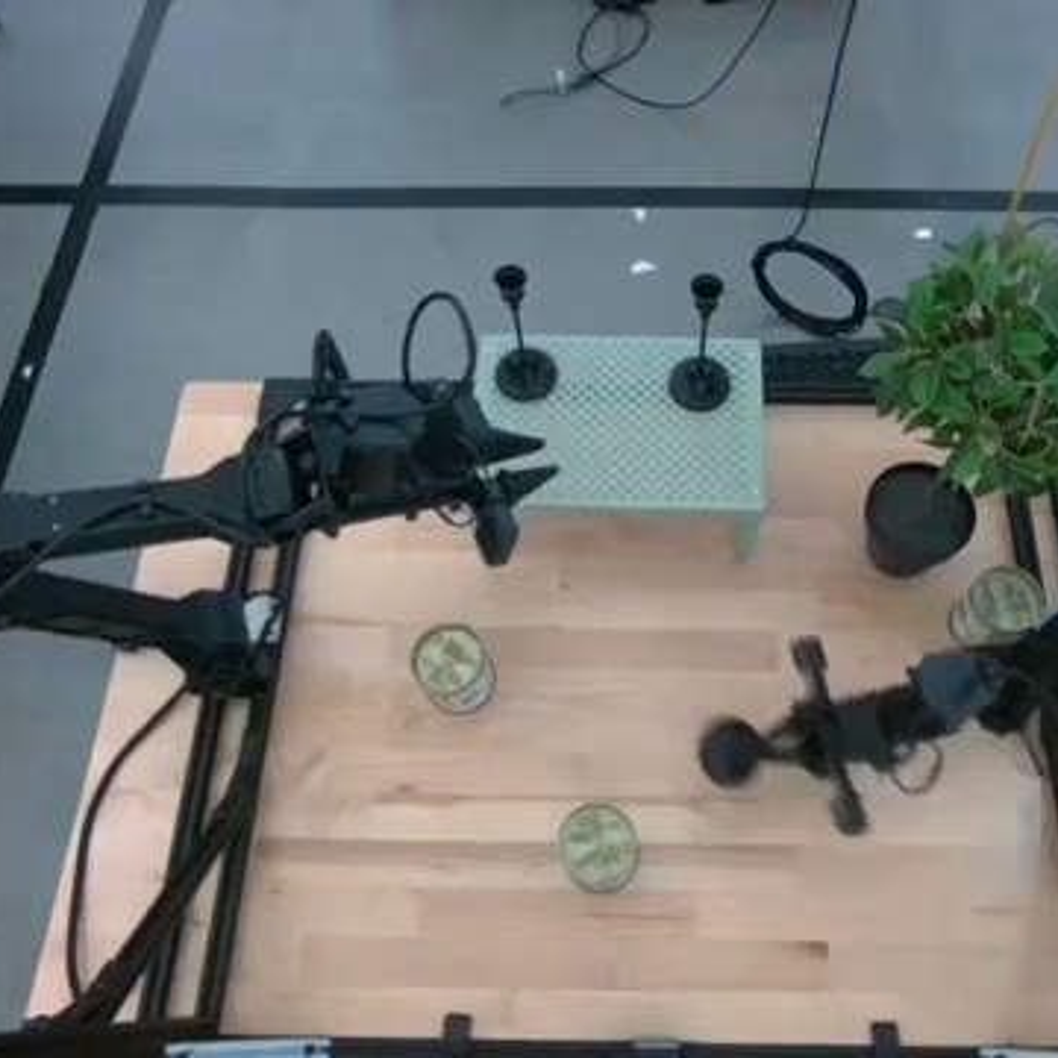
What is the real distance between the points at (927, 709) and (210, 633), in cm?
66.2
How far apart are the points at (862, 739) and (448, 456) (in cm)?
41.8
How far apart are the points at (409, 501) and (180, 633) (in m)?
0.276
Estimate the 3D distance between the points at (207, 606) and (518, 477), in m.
0.334
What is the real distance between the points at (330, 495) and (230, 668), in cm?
30.3
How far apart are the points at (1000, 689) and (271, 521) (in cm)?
63.7
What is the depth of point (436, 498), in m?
0.812
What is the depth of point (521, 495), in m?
0.867
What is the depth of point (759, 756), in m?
0.837
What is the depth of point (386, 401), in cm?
73.0
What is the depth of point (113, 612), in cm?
81.9
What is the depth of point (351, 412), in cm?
71.4
